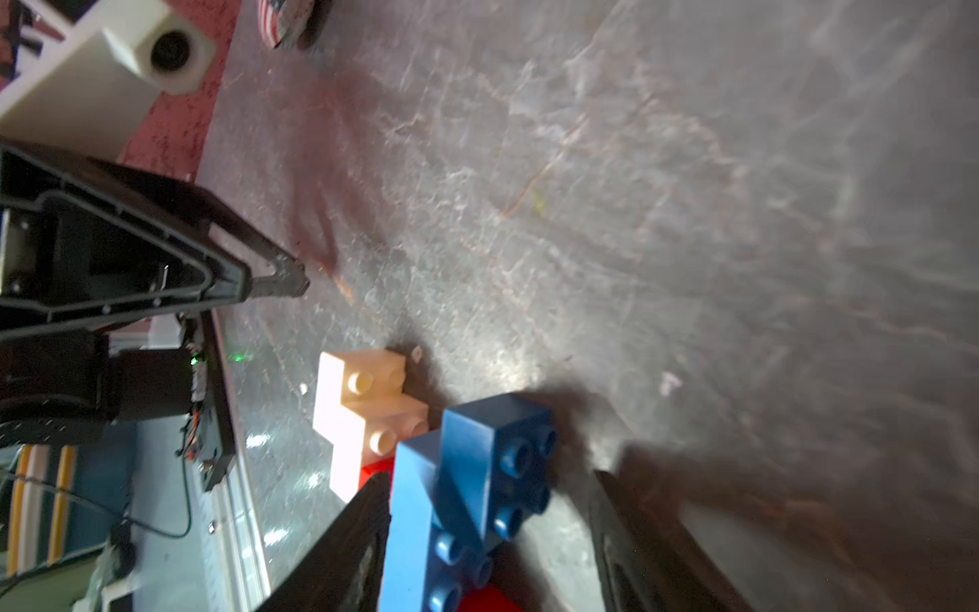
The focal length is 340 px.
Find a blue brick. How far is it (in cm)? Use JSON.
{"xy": [497, 432], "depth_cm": 9.1}
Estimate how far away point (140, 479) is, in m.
0.531
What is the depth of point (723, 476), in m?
0.083
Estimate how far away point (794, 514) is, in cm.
7.5
